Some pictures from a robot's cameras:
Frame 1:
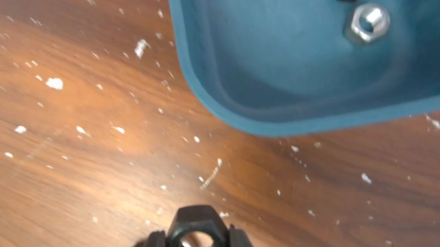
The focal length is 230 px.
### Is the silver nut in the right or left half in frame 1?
right

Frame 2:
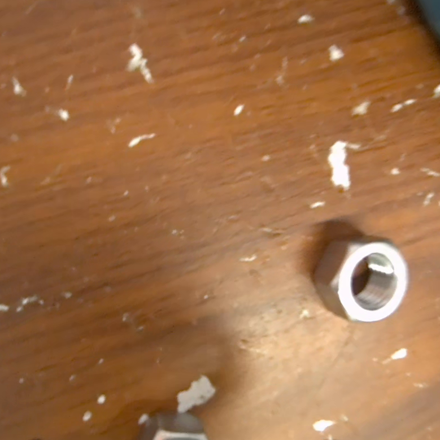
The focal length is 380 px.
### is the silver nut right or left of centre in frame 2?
right

